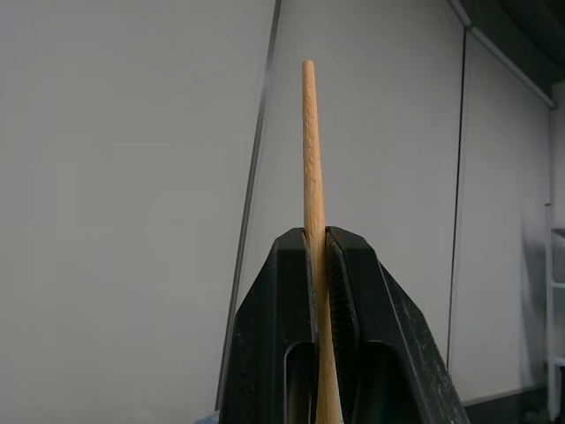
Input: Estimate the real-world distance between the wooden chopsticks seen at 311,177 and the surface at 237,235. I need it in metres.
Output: 0.685 m
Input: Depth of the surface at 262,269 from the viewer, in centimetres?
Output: 7.3 cm
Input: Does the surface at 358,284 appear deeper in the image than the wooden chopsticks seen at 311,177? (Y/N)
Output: N
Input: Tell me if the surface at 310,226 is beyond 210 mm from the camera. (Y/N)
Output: N
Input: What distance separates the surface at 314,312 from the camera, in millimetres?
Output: 63 mm
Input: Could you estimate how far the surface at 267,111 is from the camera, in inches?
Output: 32.8 in
